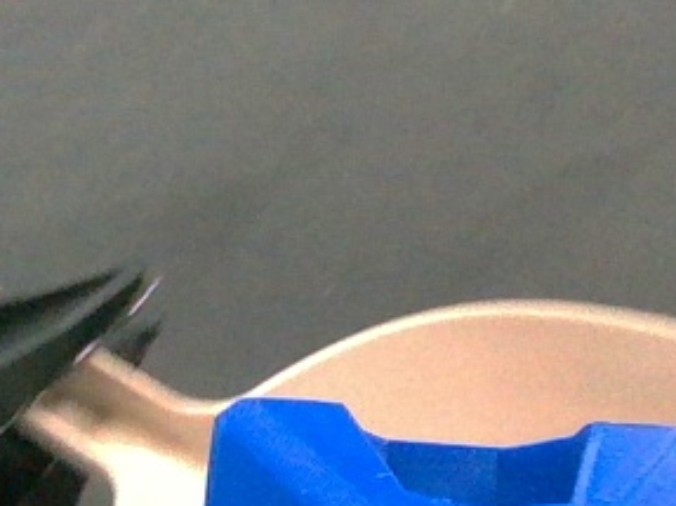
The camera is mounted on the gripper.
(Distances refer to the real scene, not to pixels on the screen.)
line length point (672, 370) to point (286, 100): 22.4 inches
farther target (point (286, 100), point (672, 370)): Point (286, 100)
farther item, point (64, 41) vs point (469, 114): Point (64, 41)
nearer the camera, point (224, 107) or point (283, 405): Point (283, 405)
viewer distance to point (568, 278): 22.3 inches
